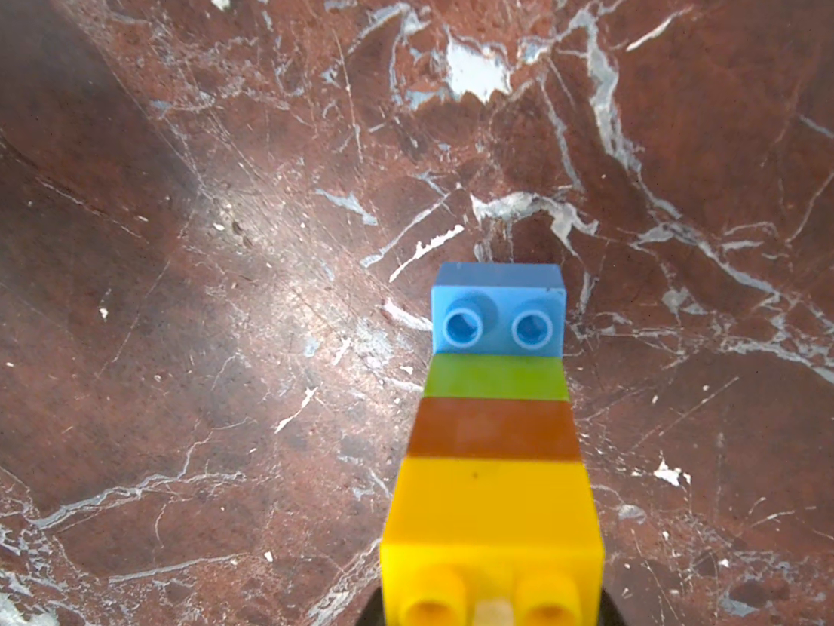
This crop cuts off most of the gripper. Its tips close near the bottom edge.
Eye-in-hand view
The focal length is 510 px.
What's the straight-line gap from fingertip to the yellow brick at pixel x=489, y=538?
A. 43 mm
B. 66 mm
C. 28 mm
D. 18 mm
C
